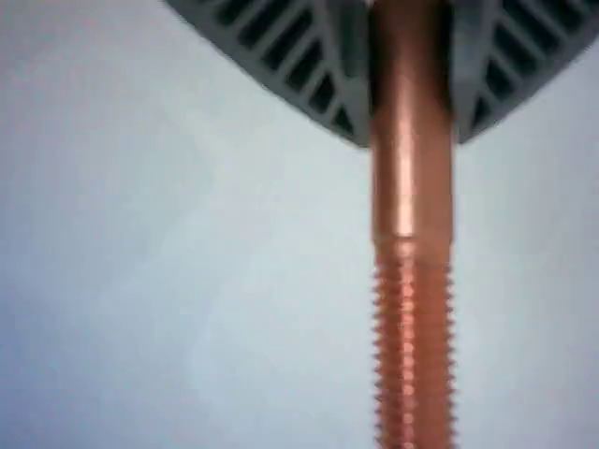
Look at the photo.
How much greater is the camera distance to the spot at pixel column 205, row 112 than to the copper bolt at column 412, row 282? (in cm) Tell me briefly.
by 11.0 centimetres
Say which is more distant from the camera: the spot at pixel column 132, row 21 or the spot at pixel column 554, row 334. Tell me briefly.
Farther: the spot at pixel column 554, row 334
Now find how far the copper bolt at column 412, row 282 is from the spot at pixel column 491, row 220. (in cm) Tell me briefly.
It comes to 13.6 centimetres.
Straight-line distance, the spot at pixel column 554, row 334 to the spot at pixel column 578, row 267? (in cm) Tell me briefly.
The distance is about 3.9 centimetres.
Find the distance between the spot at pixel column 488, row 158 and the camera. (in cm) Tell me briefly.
I'd say 18.9 centimetres.
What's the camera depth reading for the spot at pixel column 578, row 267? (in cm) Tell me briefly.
Maybe 20.5 centimetres.
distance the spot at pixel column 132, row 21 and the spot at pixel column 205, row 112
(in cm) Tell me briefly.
I'd say 4.8 centimetres.
